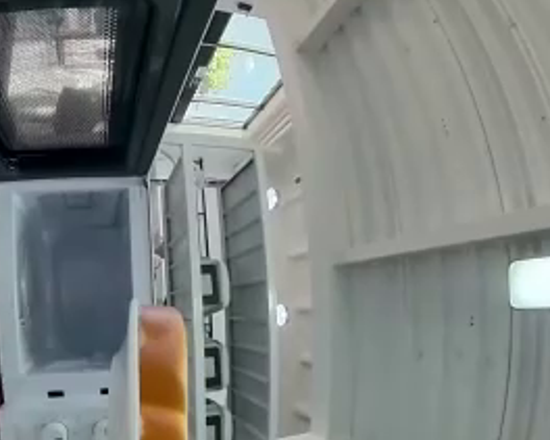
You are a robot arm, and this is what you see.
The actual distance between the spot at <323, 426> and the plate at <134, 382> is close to 2687 millimetres.
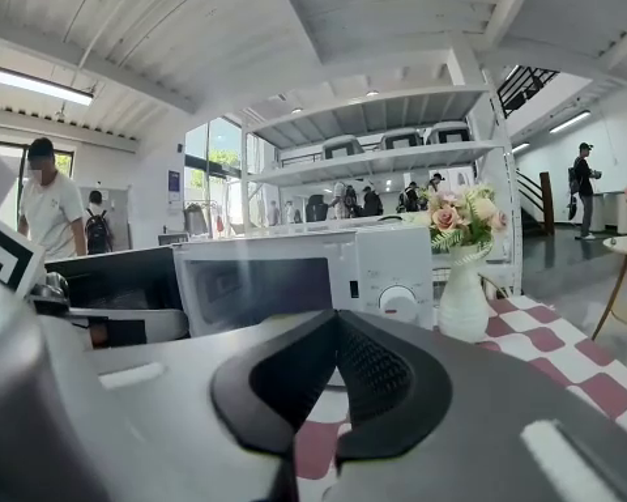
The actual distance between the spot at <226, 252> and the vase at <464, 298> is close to 409 millimetres.
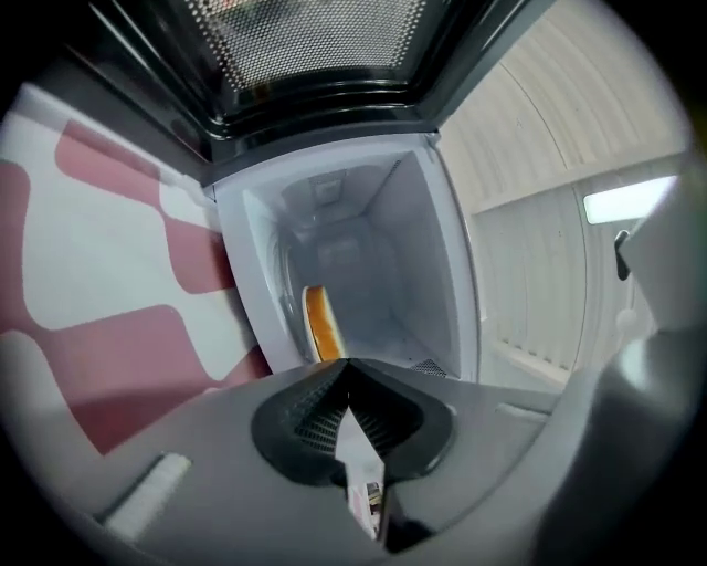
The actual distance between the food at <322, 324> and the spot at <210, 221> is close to 156 millimetres.
